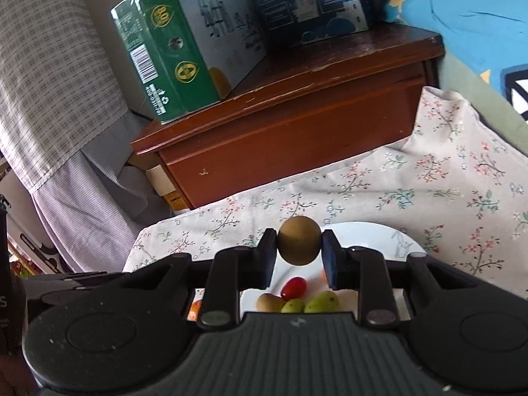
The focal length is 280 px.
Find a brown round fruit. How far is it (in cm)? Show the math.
Position in the image: (300, 238)
Edges: (299, 216), (299, 265)
Size in the image = 265 - 216 = 49 px
Actual size ≈ 2.5 cm
Depth = focal length × actual size / size in the image = 280 × 2.5 / 49 = 14.3 cm
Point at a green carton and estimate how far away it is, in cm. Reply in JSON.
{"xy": [189, 32], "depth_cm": 31.1}
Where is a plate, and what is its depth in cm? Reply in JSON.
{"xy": [381, 238], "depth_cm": 29.1}
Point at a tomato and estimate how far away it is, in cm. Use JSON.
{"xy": [294, 289], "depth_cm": 26.7}
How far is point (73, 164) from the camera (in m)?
0.482
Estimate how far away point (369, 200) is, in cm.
35.3
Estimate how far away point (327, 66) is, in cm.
33.7
